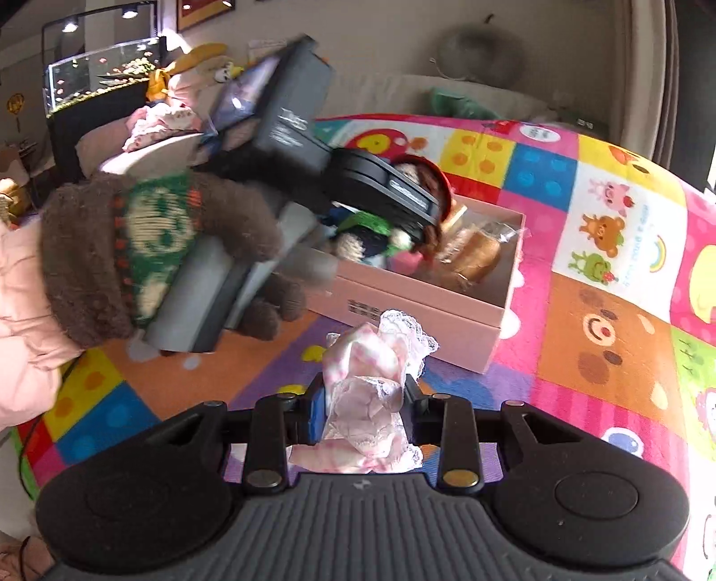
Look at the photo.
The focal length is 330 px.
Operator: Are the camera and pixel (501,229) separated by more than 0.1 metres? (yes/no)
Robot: yes
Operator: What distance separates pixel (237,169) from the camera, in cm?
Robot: 15.2 centimetres
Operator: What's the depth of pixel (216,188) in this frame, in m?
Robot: 0.154 metres
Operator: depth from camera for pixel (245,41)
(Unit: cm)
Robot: 138.2 centimetres
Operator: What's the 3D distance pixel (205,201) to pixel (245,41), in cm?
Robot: 198.5 centimetres
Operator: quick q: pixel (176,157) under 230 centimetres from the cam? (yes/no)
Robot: yes
